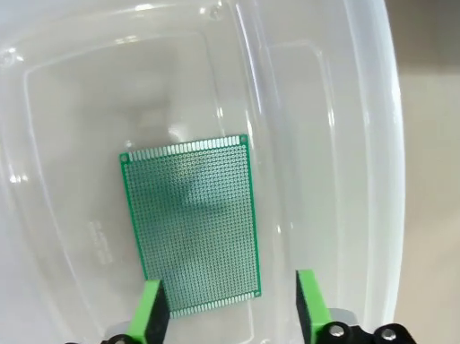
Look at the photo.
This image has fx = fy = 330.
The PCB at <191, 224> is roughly 8.1 centimeters across.
